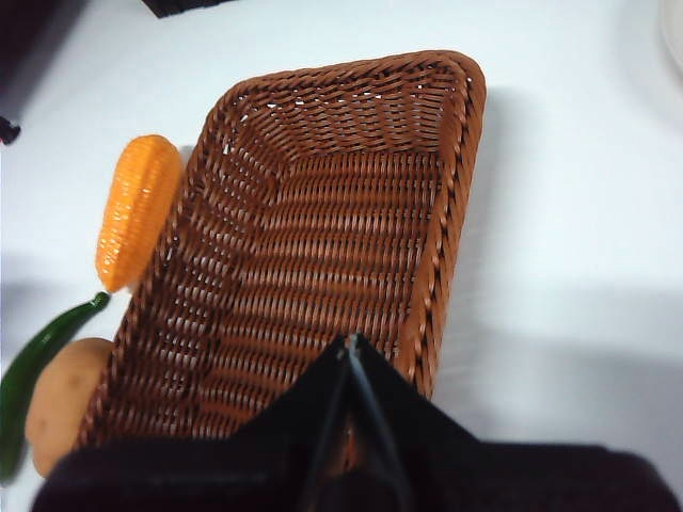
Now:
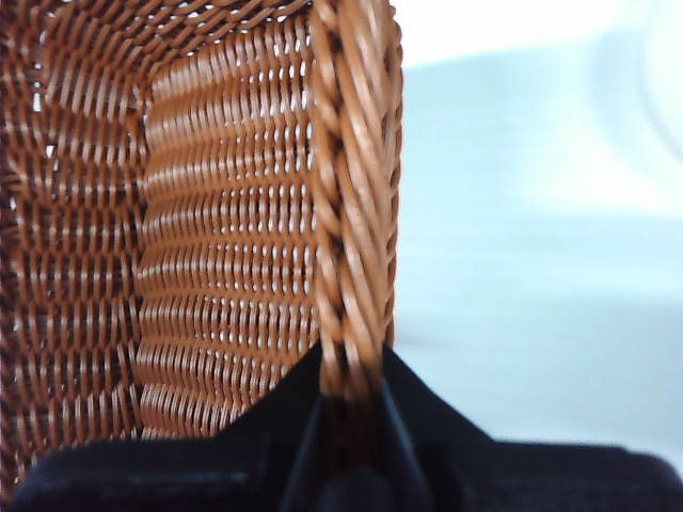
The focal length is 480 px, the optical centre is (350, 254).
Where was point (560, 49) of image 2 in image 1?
[575, 29]
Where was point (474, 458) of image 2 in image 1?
on the gripper
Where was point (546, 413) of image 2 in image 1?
[569, 344]
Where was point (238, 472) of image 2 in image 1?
on the gripper
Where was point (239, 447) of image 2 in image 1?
on the gripper
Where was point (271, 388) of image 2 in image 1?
on the gripper
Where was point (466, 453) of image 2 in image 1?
on the gripper
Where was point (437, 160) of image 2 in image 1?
hidden
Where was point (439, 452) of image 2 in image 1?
on the gripper
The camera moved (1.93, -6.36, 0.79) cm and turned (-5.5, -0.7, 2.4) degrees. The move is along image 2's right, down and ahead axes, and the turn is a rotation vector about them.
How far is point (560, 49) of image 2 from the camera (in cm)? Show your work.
In image 1: (575, 29)
Lens distortion: small
Corrected for the turn = (575, 29) rotated by (5.5, 0.7, -2.4) degrees = (583, -42)
Disparity in y = -42 − 49 = -91 px
Pixels from centre = -42 − 254 = -296 px
Depth = (focal length × move down − pixels from centre × move ahead) / disparity = (480 × (-6.36) − (-296) × 0.79) / (-91) = (-3052.8 − (-233.84)) / (-91) = -2818.96 / (-91) = 31.0 cm
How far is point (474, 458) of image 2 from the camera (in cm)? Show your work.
In image 1: it moves with the camera, so can't triangulate
Depth ≈ 6.5 cm
